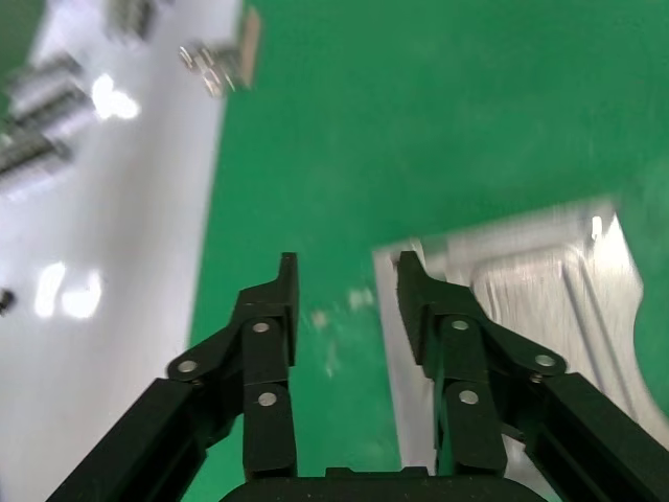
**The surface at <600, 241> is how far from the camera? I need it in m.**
0.233

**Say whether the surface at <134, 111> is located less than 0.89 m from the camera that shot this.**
Yes

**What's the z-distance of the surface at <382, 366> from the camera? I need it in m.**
0.241

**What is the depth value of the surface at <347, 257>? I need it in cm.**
27.1

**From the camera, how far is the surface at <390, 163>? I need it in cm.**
28.7

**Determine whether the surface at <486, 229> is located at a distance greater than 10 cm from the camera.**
Yes

